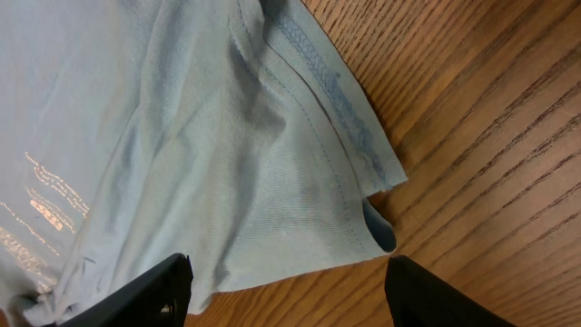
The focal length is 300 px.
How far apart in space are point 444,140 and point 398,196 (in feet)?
0.12

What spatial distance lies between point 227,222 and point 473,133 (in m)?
0.14

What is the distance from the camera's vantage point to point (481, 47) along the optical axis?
0.11m

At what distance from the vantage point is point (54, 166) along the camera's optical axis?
0.26m

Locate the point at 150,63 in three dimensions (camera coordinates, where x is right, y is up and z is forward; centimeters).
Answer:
(-8.0, 5.8, 17.1)

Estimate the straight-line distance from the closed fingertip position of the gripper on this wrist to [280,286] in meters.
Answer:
0.14

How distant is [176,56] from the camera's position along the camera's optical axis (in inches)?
6.39

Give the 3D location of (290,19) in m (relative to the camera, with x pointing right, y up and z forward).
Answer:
(0.001, 0.064, 0.132)

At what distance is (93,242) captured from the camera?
28.7 cm

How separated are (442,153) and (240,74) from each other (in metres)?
0.11

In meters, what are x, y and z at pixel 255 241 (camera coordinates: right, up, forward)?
(-0.021, -0.052, 0.193)

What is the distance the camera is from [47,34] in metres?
0.19

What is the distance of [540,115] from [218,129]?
0.488ft

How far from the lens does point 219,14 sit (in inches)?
5.62

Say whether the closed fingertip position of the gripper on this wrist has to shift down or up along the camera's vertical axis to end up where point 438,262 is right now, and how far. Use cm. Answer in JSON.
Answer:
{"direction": "down", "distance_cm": 2.0}

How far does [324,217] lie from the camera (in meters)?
0.16

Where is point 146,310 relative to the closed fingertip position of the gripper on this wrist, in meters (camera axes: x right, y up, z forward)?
(-0.032, 0.001, -0.028)

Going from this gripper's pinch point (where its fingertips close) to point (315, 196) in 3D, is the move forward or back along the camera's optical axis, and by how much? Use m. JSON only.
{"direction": "forward", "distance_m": 0.066}

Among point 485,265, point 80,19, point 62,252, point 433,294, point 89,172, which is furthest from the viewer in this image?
point 62,252

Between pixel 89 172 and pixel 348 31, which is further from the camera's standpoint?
pixel 89 172

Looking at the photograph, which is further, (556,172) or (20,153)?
(20,153)

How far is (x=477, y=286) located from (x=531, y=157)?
7.8cm

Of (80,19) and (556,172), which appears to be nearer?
(556,172)

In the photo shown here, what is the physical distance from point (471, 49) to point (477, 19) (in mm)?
10

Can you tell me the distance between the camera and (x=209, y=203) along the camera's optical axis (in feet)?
0.64

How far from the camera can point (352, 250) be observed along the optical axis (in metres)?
0.17

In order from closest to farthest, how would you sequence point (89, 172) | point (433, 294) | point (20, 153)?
1. point (433, 294)
2. point (89, 172)
3. point (20, 153)
